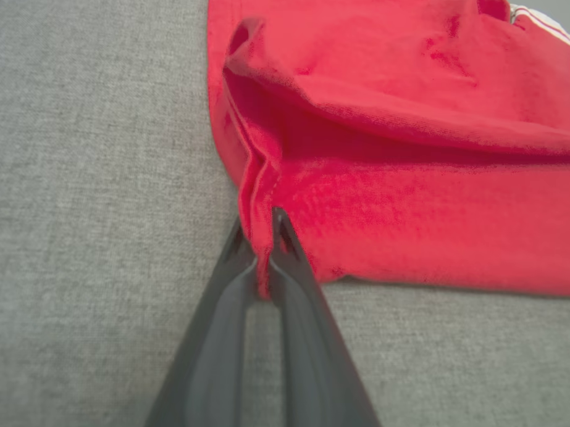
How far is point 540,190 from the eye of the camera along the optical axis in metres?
0.148

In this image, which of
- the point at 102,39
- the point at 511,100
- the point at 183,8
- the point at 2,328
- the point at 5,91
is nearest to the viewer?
the point at 2,328

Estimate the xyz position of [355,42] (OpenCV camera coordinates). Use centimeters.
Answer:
(4.0, -9.7, 16.9)

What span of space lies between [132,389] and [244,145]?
0.254ft

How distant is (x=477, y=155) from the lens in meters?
0.143

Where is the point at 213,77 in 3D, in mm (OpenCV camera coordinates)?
(-30, -58, 123)

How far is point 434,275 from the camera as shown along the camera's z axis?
0.375ft

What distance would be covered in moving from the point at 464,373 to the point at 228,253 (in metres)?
0.087

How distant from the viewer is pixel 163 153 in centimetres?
10.3

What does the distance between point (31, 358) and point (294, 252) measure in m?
0.073

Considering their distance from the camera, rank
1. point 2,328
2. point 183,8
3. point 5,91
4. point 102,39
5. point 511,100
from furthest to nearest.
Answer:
point 511,100
point 183,8
point 102,39
point 5,91
point 2,328

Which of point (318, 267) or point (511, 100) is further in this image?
point (511, 100)

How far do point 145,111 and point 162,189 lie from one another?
3.5 centimetres

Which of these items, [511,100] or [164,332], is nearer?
[164,332]

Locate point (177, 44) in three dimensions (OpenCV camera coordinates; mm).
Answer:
(-49, -78, 130)

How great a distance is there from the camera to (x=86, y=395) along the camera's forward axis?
7.1cm

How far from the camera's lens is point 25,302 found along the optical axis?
0.073 meters

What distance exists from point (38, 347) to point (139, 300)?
0.087 ft

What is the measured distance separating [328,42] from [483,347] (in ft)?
0.506

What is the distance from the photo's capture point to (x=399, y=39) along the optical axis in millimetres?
180

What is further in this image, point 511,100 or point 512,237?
point 511,100

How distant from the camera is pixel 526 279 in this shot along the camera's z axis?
4.91 inches

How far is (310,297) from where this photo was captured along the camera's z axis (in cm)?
7.1
